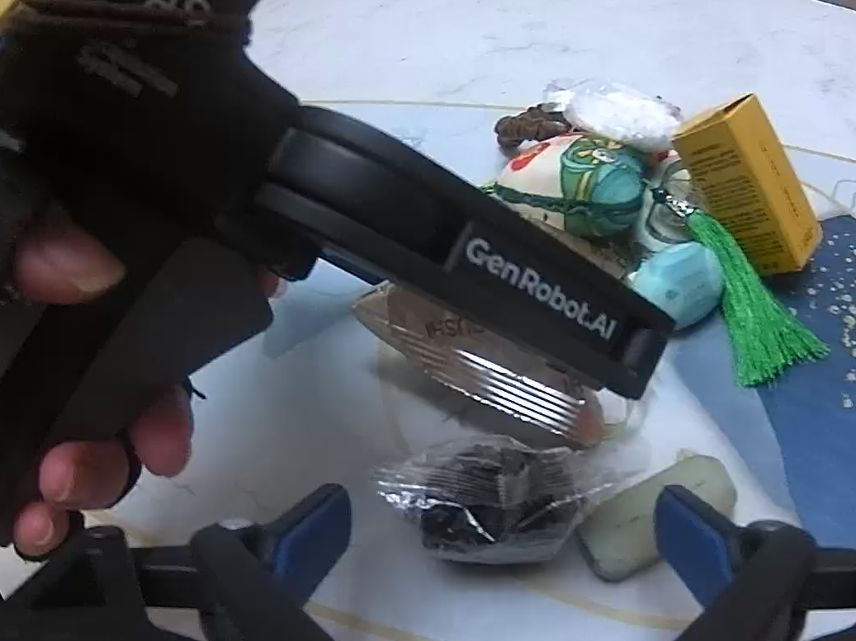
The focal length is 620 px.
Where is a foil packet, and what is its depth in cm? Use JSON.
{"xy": [495, 384], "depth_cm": 20.7}
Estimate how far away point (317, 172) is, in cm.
9.7
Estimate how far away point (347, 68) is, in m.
0.41
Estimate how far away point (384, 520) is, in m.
0.20
